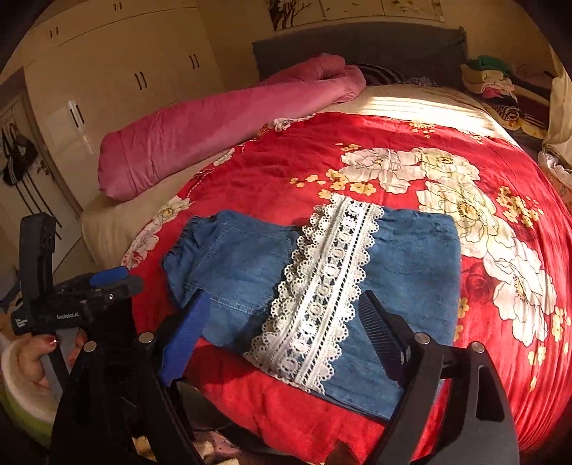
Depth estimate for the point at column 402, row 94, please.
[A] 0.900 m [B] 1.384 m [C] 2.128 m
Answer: [A]
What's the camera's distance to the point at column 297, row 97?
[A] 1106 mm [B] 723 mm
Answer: [B]
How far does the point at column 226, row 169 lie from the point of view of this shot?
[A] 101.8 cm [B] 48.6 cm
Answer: [B]
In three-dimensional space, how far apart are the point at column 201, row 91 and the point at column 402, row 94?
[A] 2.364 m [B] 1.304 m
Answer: [A]
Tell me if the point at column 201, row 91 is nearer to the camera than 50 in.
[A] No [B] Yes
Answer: [A]
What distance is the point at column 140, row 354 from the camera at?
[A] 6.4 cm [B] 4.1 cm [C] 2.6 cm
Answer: [A]
